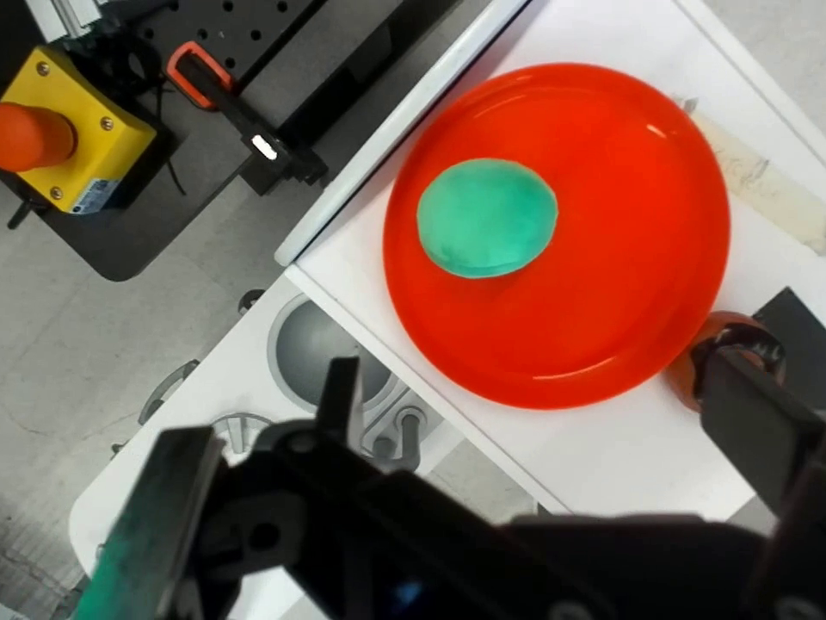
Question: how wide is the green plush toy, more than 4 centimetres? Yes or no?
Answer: Yes

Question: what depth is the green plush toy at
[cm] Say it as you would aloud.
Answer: Twenty-nine centimetres

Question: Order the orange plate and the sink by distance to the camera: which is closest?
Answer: The orange plate

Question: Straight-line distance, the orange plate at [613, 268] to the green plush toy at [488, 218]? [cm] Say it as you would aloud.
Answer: Ten centimetres

